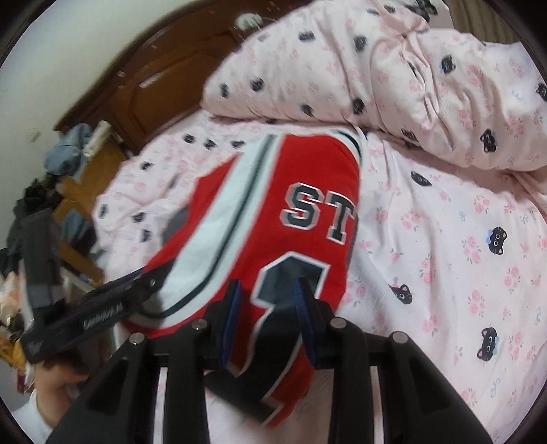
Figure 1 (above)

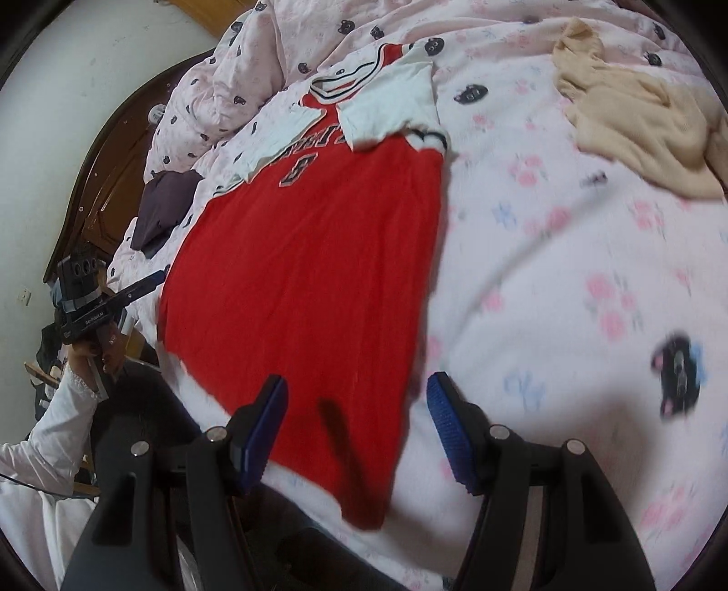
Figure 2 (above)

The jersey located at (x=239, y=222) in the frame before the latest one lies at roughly 6 inches from the camera.
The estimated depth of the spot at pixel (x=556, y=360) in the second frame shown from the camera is 3 inches.
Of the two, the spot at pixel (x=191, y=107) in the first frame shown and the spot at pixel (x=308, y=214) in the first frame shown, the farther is the spot at pixel (x=191, y=107) in the first frame shown.
